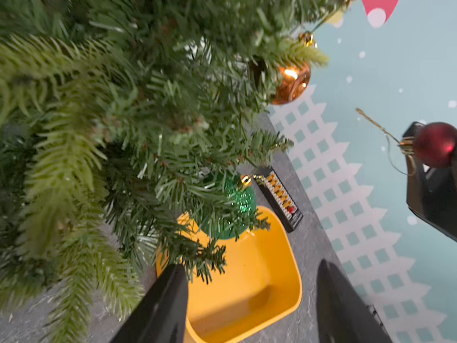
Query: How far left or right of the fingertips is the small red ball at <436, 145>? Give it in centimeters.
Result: 12.2cm right
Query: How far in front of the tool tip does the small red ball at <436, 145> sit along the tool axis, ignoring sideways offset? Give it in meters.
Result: approximately 0.101m
